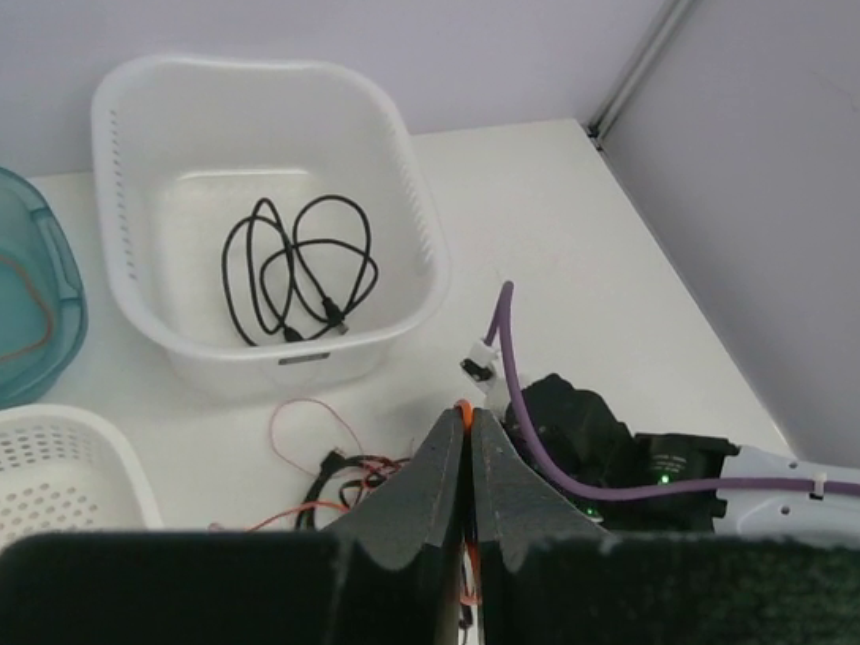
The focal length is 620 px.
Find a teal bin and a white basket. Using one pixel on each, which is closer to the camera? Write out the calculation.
Teal bin: at (26, 312), depth ≈ 59.2 cm
White basket: at (198, 138), depth ≈ 68.0 cm
Depths: 59.2 < 68.0
Closer to the camera: teal bin
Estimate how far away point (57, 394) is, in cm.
56.9
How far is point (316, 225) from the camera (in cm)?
73.6
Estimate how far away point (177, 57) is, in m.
0.606
